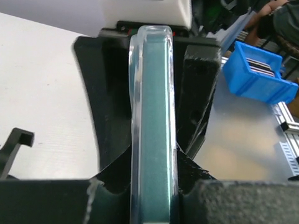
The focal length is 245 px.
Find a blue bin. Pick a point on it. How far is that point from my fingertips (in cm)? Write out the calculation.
Where the fingertips would meet: pixel (155, 137), depth ≈ 14.9 cm
Blue bin: pixel (260, 74), depth ≈ 75.9 cm
Ahead = object depth − fingertip depth = 75.9 − 14.9 = 61.0 cm
Right of the fingertips ≈ 32.1 cm
Down from the fingertips ≈ -12.8 cm
Distance = √(ahead² + right² + down²) = √(61.0² + 32.1² + (-12.8)²) = 70.1 cm
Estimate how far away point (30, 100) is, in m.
0.519
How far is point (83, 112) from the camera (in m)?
0.553
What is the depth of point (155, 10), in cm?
15.0
